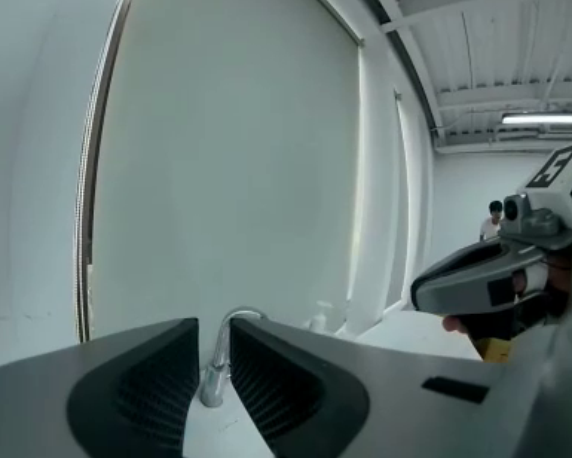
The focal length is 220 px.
The image puts the surface at 363,247 at a depth of 150.9 centimeters.
Between the surface at 384,263 and the surface at 222,21, the lens is nearest to the surface at 222,21.
Of the pair the surface at 385,75 and the surface at 299,70, the one farther out is the surface at 385,75.
